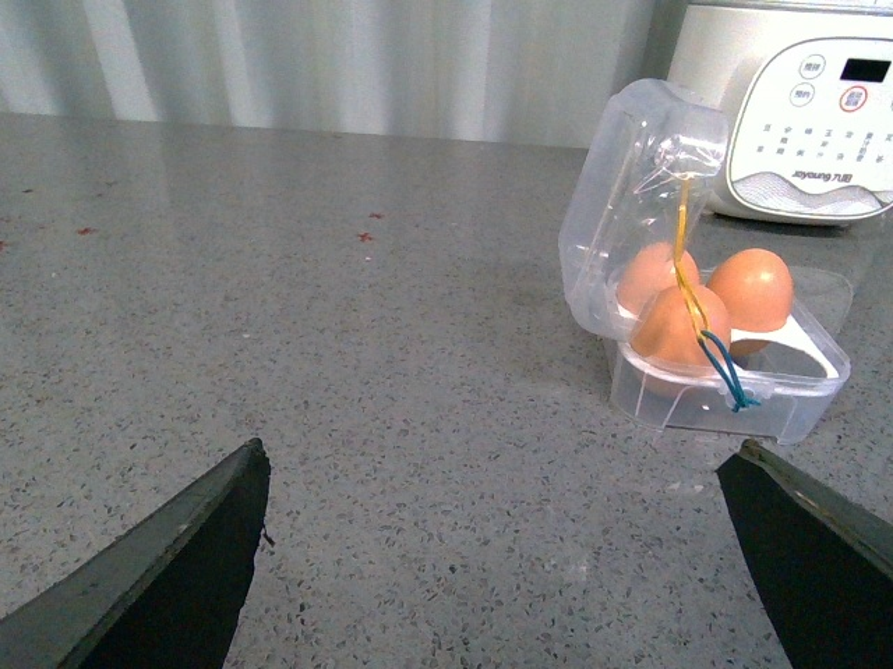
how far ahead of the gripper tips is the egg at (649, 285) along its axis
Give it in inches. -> 6.5 in more.
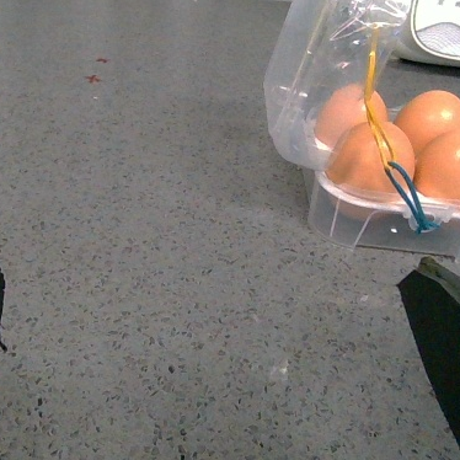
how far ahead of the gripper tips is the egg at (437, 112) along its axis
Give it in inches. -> 7.0 in more.
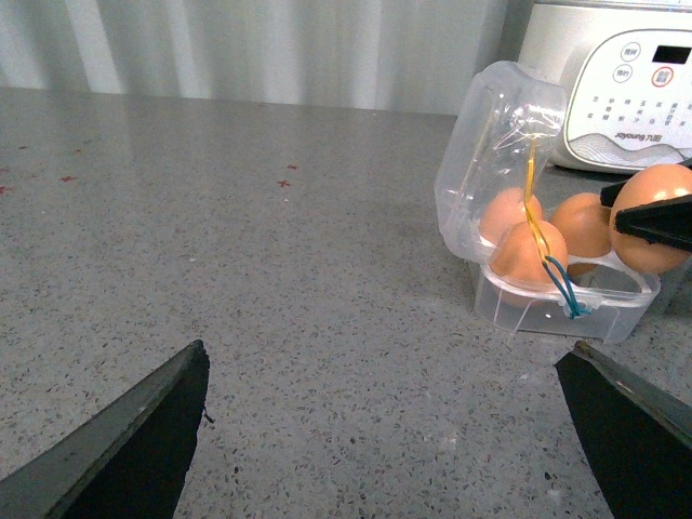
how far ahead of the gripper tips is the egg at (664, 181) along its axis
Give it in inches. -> 5.2 in more.
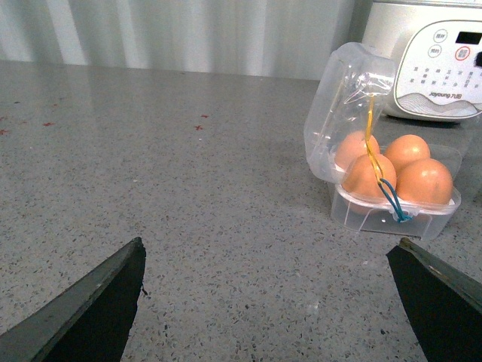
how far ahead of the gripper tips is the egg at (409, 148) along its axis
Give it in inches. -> 7.0 in more.
